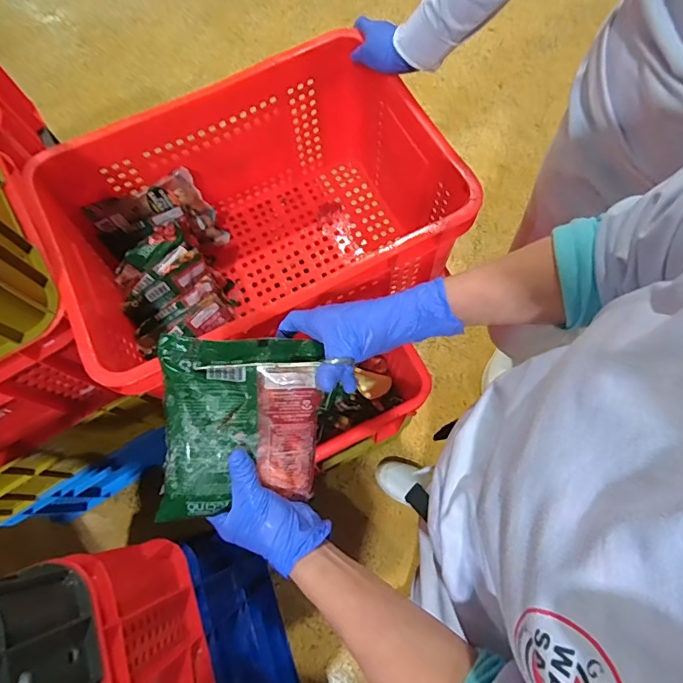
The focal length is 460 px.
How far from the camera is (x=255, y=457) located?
38.9cm

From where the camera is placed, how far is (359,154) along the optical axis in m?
0.847

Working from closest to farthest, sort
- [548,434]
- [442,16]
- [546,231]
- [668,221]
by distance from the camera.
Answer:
[548,434] → [668,221] → [442,16] → [546,231]

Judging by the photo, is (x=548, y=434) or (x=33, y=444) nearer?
(x=548, y=434)

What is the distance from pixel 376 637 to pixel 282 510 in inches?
4.66

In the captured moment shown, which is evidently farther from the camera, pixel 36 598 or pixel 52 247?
pixel 52 247

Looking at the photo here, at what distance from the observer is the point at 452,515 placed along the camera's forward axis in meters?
0.382

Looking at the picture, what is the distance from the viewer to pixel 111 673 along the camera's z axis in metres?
0.430

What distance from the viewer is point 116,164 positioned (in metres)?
0.650

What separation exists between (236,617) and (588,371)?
81.7cm

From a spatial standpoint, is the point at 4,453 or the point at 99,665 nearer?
the point at 99,665

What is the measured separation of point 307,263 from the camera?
0.819 metres

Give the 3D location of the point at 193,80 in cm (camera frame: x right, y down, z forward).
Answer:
(-50.8, -89.5, 158.7)

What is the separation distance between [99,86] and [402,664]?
187.1 centimetres

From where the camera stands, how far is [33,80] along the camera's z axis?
5.045 ft

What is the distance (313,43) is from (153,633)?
79.9 centimetres

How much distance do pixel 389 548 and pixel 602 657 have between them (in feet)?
3.389

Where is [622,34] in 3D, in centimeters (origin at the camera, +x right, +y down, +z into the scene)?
(26.7, -29.2, 43.9)

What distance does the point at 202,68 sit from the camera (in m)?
1.600

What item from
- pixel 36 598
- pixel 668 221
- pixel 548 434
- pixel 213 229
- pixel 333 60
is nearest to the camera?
pixel 548 434

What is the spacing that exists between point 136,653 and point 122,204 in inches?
22.99

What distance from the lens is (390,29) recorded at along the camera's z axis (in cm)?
61.5

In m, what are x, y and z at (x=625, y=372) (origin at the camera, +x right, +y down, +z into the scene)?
(0.138, 0.015, 0.223)
